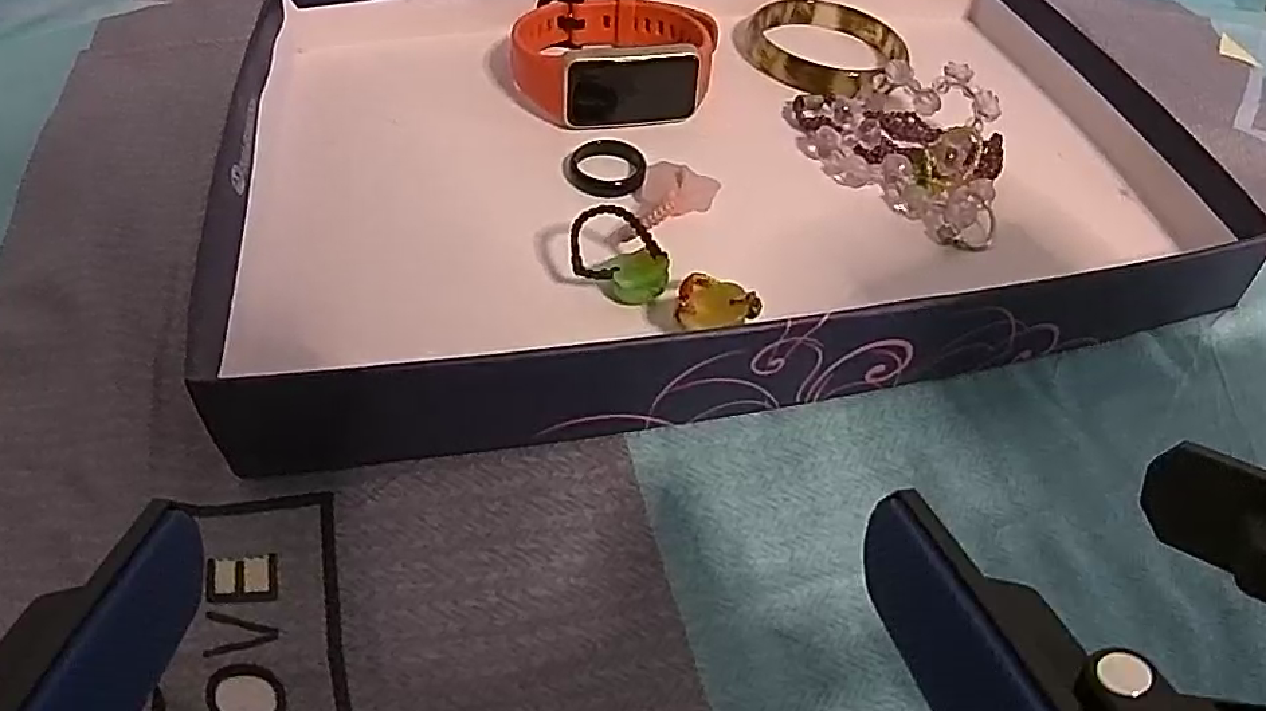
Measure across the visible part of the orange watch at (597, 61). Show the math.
True size ≈ 6.2 cm
Edge pixels: (510, 63), (710, 59)
Size in pixels = sqrt((710 - 510)^2 + (63 - 59)^2) = 200 px
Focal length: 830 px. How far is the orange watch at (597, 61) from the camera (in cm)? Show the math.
Distance = focal length * true size / size in pixels = 830 * 6.2 / 200 = 25.7 cm
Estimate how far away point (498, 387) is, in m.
0.156
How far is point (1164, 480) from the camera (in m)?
0.104
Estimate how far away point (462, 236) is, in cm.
21.8
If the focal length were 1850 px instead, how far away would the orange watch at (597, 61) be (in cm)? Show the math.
Distance = focal length * true size / size in pixels = 1850 * 6.2 / 200 = 57.4 cm
